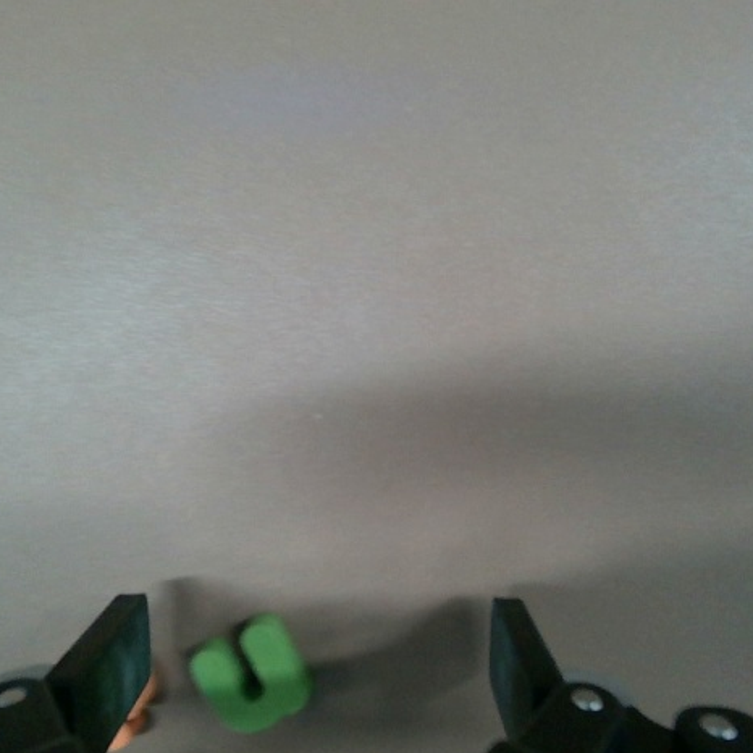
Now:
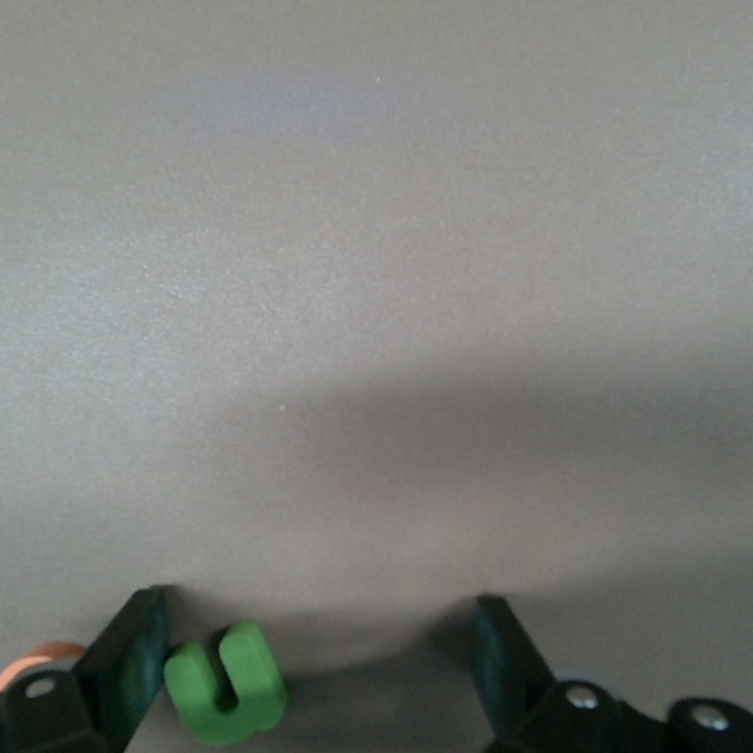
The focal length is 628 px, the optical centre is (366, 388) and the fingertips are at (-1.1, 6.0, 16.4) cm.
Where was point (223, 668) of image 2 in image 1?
[245, 657]
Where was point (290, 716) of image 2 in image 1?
[314, 700]
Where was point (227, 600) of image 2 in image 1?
[244, 593]
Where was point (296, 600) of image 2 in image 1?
[312, 592]
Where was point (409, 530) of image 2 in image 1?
[425, 525]
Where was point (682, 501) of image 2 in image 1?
[692, 503]
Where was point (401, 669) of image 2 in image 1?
[419, 654]
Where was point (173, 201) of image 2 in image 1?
[189, 200]
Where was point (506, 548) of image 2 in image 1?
[519, 541]
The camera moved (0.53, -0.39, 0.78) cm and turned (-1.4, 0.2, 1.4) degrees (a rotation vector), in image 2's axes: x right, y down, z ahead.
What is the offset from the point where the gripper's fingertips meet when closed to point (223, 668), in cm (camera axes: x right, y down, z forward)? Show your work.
In image 1: (245, 657)
Lens distortion: small
Without the rotation = (245, 657) rotated by (1.4, -0.2, -1.4) degrees = (250, 642)
Parallax in x = 250 - 223 = 27 px
Pixels from centre = 250 - 366 = -116 px
Depth = (focal length × move right - pixels from centre × move ahead) / parallax = (628 × 0.53 - (-116) × 0.78) / 27 = (332.84 - (-90.48)) / 27 = 423.32 / 27 = 15.7 cm
Right of the camera = (x - centre x) × depth / focal length = (223 - 366) × 15.7 / 628 = -3.6 cm
Down from the camera = (y - centre y) × depth / focal length = (668 - 388) × 15.7 / 628 = 7.0 cm
From the fingertips = (right, down, depth) - fingertips = (-3.6, 7.0, 15.7) - (-1.1, 6.0, 16.4) = (-2.5, 1.0, -0.7) cm
Between the fingers? maybe
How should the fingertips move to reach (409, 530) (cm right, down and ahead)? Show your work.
In image 1: (425, 525)
Lens distortion: small
Without the rotation = (425, 525) rotated by (1.4, -0.2, -1.4) degrees = (426, 508)
Parallax in y = 508 - 530 = -22 px
Pixels from centre = 508 - 388 = 120 px
Depth = (focal length × move down - pixels from centre × move ahead) / parallax = (628 × (-0.39) - 120 × 0.78) / (-22) = (-244.92 - 93.6) / (-22) = -338.52 / (-22) = 15.4 cm
Right of the camera = (x - centre x) × depth / focal length = (409 - 366) × 15.4 / 628 = 1.1 cm
Down from the camera = (y - centre y) × depth / focal length = (530 - 388) × 15.4 / 628 = 3.5 cm
From the fingertips = (right, down, depth) - fingertips = (1.1, 3.5, 15.4) - (-1.1, 6.0, 16.4) = (2.2, -2.5, -1.0) cm
Between the fingers? no
